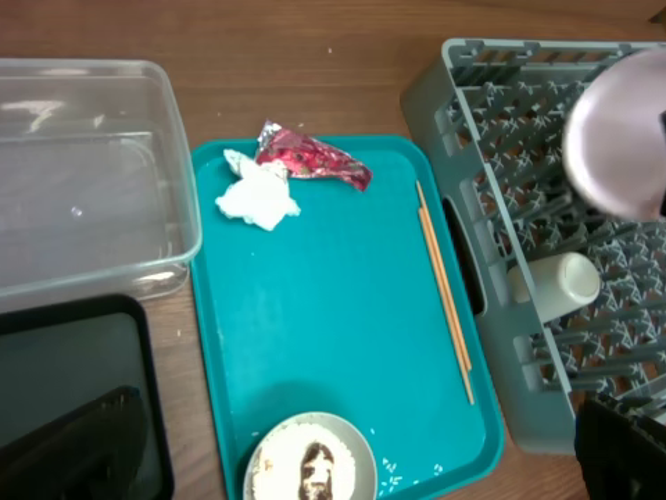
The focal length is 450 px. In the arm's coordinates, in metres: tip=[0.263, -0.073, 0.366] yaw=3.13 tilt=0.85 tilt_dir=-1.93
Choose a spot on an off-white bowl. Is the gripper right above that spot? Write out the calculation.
Off-white bowl: pixel (310, 463)
Spot straight below the gripper: (217, 405)
Offset right in the picture ≈ 0.088 m
Offset up in the picture ≈ -0.051 m
Picture right, in the arm's axes = (cos(yaw), sin(yaw)) = (cos(3.13), sin(3.13)) = (-1.000, 0.012)
Picture up, in the arm's axes = (-sin(yaw), cos(yaw)) = (-0.012, -1.000)
Move = offset right * picture right + offset up * picture up = 0.088 * (-1.000, 0.012) + (-0.051) * (-0.012, -1.000) = (-0.087, 0.052) m
Target = tip + move = (0.263, -0.073) + (-0.087, 0.052) = (0.176, -0.021) m
Distance to move = sqrt((-0.087)^2 + 0.052^2) = 0.101 m
Lined up (within 0.02 m)? 0.101 >= 0.02, so no
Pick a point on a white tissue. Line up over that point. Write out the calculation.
White tissue: pixel (261, 202)
Spot straight below the gripper: (217, 405)
Offset right in the picture ≈ 0.022 m
Offset up in the picture ≈ 0.201 m
Picture right, in the arm's axes = (cos(yaw), sin(yaw)) = (cos(3.13), sin(3.13)) = (-1.000, 0.012)
Picture up, in the arm's axes = (-sin(yaw), cos(yaw)) = (-0.012, -1.000)
Move = offset right * picture right + offset up * picture up = 0.022 * (-1.000, 0.012) + 0.201 * (-0.012, -1.000) = (-0.024, -0.201) m
Target = tip + move = (0.263, -0.073) + (-0.024, -0.201) = (0.239, -0.274) m
Distance to move = sqrt((-0.024)^2 + (-0.201)^2) = 0.202 m
Lined up to begin with (within 0.02 m)? 0.202 >= 0.02, so no
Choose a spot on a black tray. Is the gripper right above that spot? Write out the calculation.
Black tray: pixel (31, 375)
Spot straight below the gripper: (217, 405)
Offset right in the picture ≈ -0.154 m
Offset up in the picture ≈ 0.022 m
Picture right, in the arm's axes = (cos(yaw), sin(yaw)) = (cos(3.13), sin(3.13)) = (-1.000, 0.012)
Picture up, in the arm's axes = (-sin(yaw), cos(yaw)) = (-0.012, -1.000)
Move = offset right * picture right + offset up * picture up = -0.154 * (-1.000, 0.012) + 0.022 * (-0.012, -1.000) = (0.154, -0.024) m
Target = tip + move = (0.263, -0.073) + (0.154, -0.024) = (0.417, -0.097) m
Distance to move = sqrt(0.154^2 + (-0.024)^2) = 0.156 m
Lined up (within 0.02 m)? 0.156 >= 0.02, so no
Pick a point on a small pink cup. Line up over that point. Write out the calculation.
Small pink cup: pixel (566, 282)
Spot straight below the gripper: (217, 405)
Offset right in the picture ≈ 0.333 m
Offset up in the picture ≈ 0.125 m
Picture right, in the arm's axes = (cos(yaw), sin(yaw)) = (cos(3.13), sin(3.13)) = (-1.000, 0.012)
Picture up, in the arm's axes = (-sin(yaw), cos(yaw)) = (-0.012, -1.000)
Move = offset right * picture right + offset up * picture up = 0.333 * (-1.000, 0.012) + 0.125 * (-0.012, -1.000) = (-0.335, -0.121) m
Target = tip + move = (0.263, -0.073) + (-0.335, -0.121) = (-0.072, -0.194) m
Distance to move = sqrt((-0.335)^2 + (-0.121)^2) = 0.356 m
Lined up to begin with (within 0.02 m)? 0.356 >= 0.02, so no
